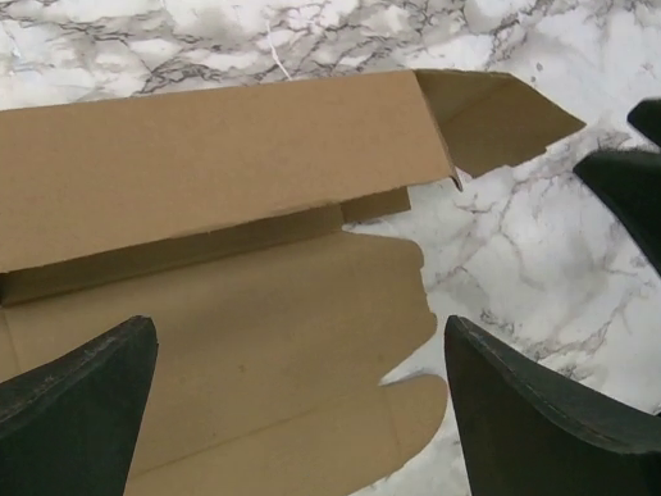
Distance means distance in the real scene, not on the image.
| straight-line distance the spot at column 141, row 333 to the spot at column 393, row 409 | 0.212m. |
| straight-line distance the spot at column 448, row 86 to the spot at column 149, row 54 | 0.148m. |
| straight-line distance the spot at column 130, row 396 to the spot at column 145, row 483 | 0.154m. |
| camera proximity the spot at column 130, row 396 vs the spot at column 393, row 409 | The spot at column 130, row 396. |
